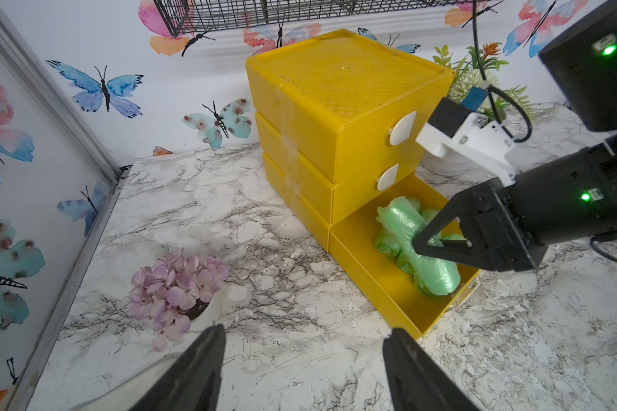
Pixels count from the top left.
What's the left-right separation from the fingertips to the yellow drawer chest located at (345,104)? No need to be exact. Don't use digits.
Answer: forty-six millimetres right
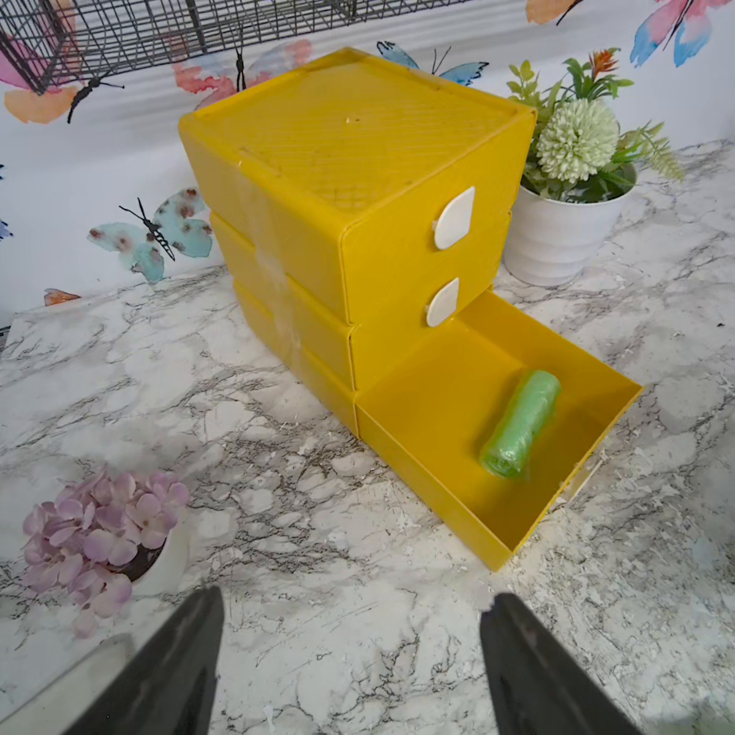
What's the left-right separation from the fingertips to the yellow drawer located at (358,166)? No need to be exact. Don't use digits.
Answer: seven millimetres right
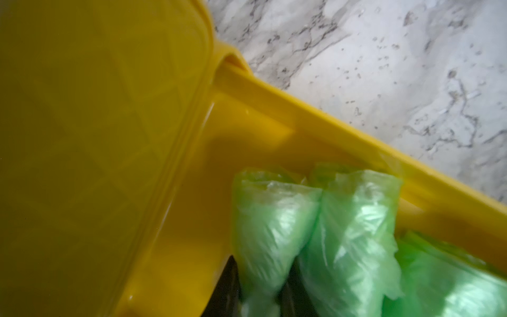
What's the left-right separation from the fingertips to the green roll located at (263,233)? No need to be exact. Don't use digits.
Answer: three millimetres right
